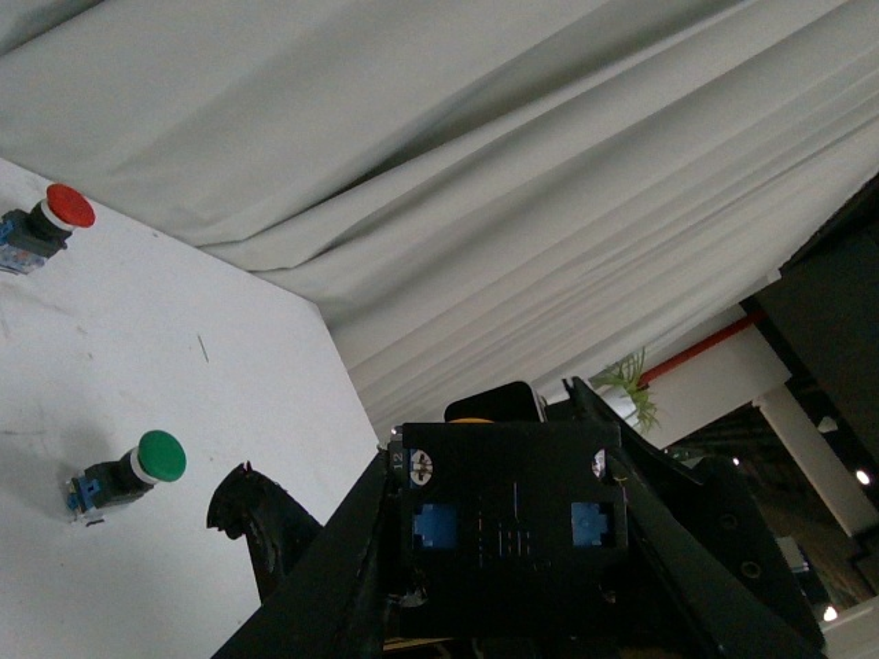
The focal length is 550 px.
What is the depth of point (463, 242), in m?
0.97
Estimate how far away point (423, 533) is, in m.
0.08
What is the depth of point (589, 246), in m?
1.07
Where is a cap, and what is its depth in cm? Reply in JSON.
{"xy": [160, 452], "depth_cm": 36.2}
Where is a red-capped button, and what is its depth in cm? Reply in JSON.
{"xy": [69, 205], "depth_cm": 41.1}
